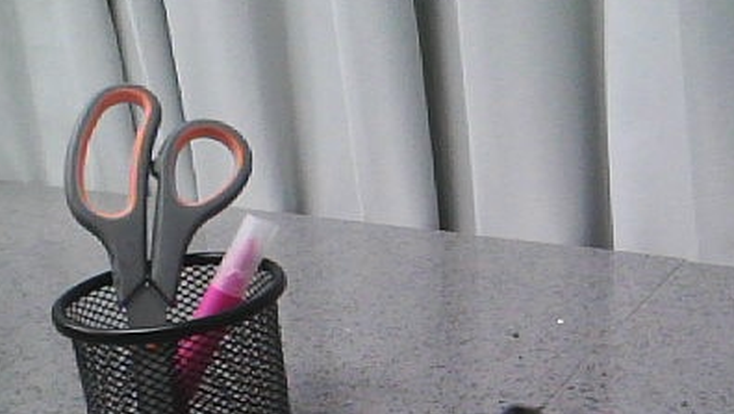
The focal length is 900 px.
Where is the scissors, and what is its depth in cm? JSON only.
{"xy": [145, 273], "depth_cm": 39.1}
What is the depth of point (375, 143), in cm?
75.8
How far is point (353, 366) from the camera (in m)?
0.516
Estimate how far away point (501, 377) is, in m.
0.492
